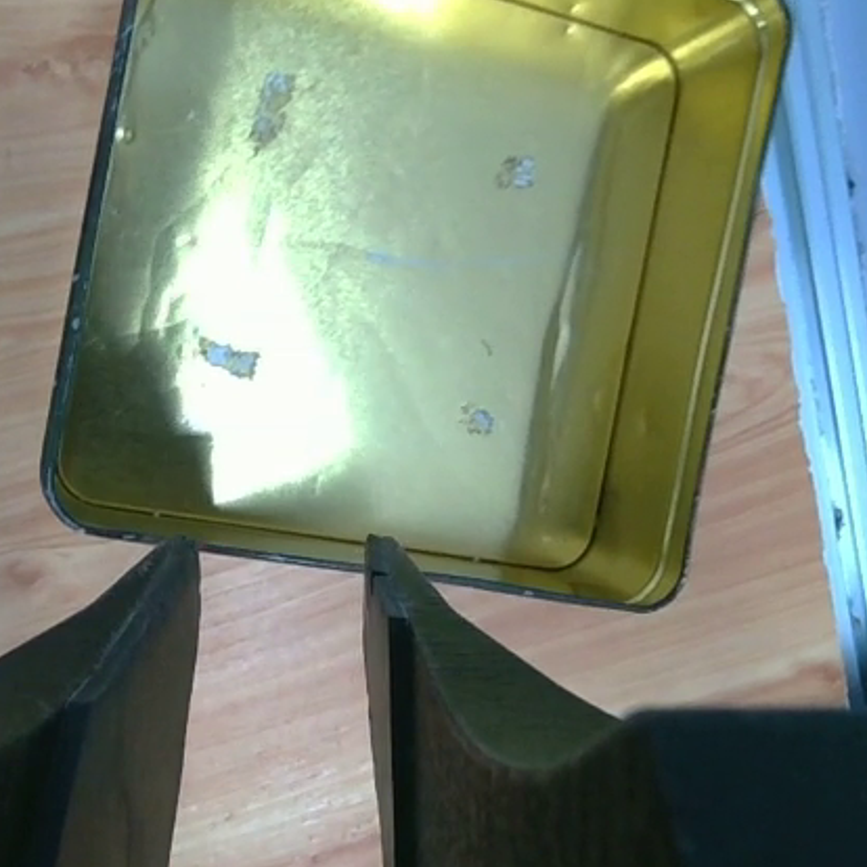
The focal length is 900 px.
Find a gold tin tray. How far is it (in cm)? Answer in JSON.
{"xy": [432, 145], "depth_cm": 27.2}
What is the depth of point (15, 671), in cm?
9.0
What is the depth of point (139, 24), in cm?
25.1
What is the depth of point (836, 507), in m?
0.35
